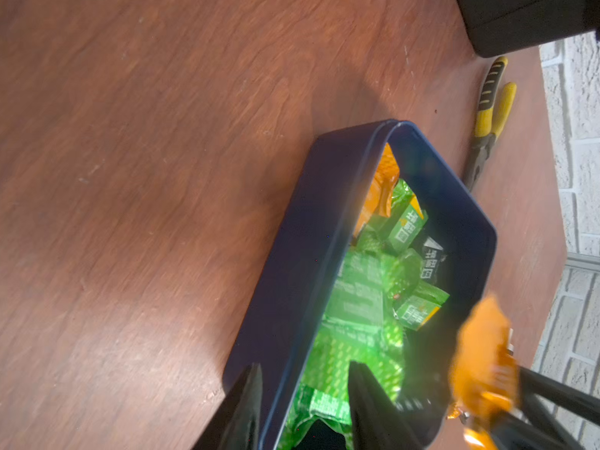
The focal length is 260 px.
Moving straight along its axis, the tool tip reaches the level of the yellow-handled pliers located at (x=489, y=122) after 24 centimetres.
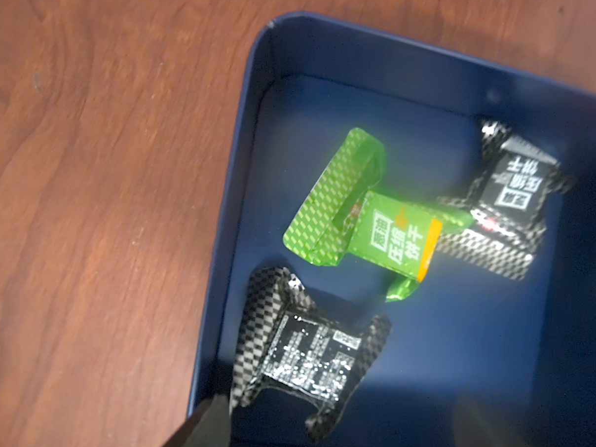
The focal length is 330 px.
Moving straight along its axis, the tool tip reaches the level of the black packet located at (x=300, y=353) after 5 centimetres.
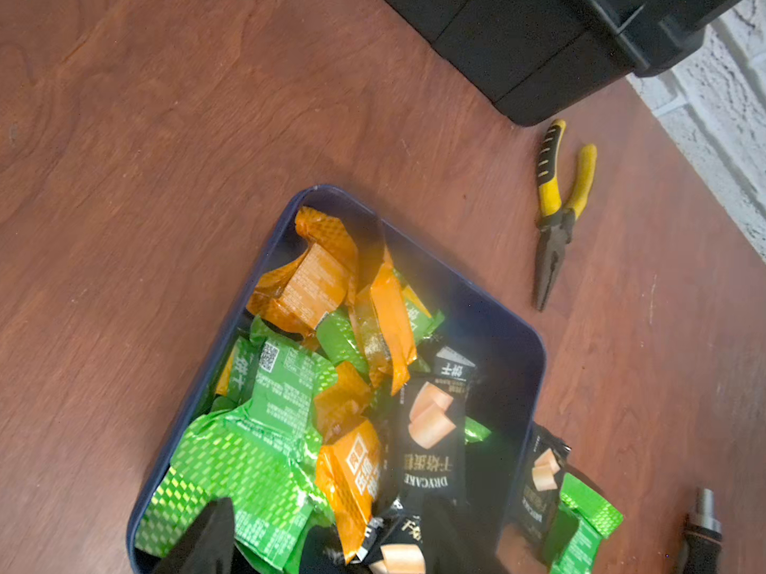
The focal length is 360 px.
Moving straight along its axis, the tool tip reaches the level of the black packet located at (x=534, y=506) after 11 centimetres.
